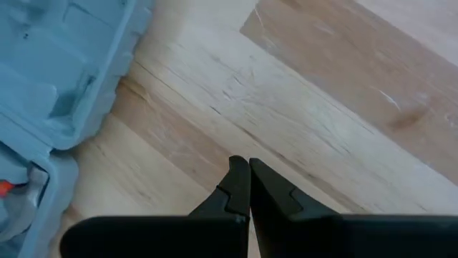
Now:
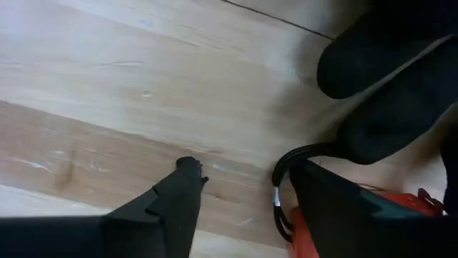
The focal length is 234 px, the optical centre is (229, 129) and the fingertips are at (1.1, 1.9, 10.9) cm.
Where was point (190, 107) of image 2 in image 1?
out of view
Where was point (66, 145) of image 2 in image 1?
[434, 91]
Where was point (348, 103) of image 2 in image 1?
out of view
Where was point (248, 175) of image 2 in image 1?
out of view
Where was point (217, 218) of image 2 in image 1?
out of view
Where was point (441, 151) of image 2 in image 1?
out of view
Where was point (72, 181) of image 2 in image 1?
[412, 126]
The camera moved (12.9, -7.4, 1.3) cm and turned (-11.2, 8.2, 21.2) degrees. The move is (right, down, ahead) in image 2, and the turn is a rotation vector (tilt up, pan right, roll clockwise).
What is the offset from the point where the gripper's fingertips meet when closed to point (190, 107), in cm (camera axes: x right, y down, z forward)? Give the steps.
In image 1: out of view, so can't triangulate
Depth ≈ 9.1 cm
Right of the camera = (x − centre x) × depth ÷ focal length = (190 − 229) × 9.1 ÷ 234 = -1.5 cm
Down from the camera = (y − centre y) × depth ÷ focal length = (107 − 129) × 9.1 ÷ 234 = -0.9 cm
Offset = (right, down, depth) − fingertips = (-1.5, -0.9, 9.1) − (1.1, 1.9, 10.9) = (-2.6, -2.8, -1.8) cm
Between the fingers? no
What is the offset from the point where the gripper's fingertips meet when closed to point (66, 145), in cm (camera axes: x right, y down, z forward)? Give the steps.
In image 1: (434, 91)
Lens distortion: small
With the camera's turn undone = (434, 91) rotated by (11.2, -8.2, -21.2) degrees = (361, -16)
Disparity in x = 361 − 66 = 295 px
Pixels from centre = 361 − 229 = 132 px
Depth = (focal length × move right − pixels from centre × move ahead) ÷ disparity = (234 × 12.9 − 132 × 1.3) ÷ 295 = (3018.6 − 171.6) ÷ 295 = 2847 ÷ 295 = 9.7 cm
Right of the camera = (x − centre x) × depth ÷ focal length = (66 − 229) × 9.7 ÷ 234 = -6.8 cm
Down from the camera = (y − centre y) × depth ÷ focal length = (145 − 129) × 9.7 ÷ 234 = 0.7 cm
Offset = (right, down, depth) − fingertips = (-6.8, 0.7, 9.7) − (1.1, 1.9, 10.9) = (-7.9, -1.2, -1.2) cm
Between the fingers? no
